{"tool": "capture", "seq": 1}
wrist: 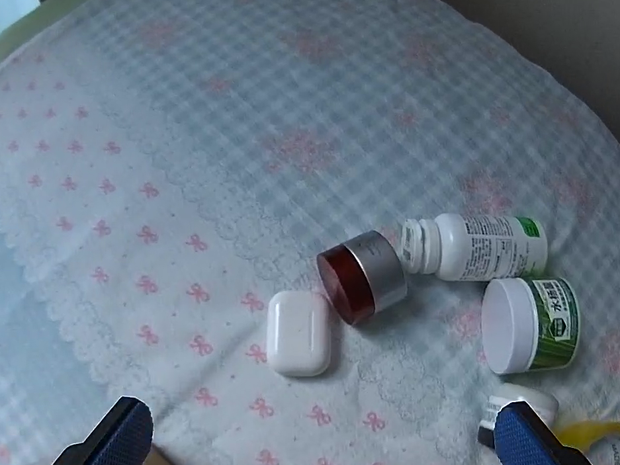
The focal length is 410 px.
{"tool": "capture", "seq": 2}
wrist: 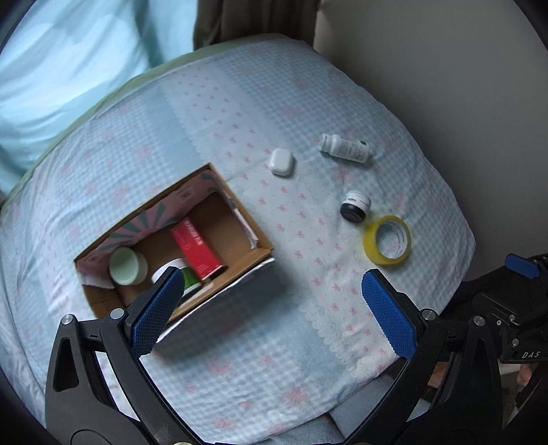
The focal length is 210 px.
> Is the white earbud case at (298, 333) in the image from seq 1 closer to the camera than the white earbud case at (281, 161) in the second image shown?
Yes
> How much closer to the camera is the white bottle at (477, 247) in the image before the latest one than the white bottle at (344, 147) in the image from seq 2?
147 mm
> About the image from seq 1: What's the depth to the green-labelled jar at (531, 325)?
Roughly 242 mm
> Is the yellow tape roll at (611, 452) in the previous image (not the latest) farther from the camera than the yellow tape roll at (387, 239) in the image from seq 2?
No
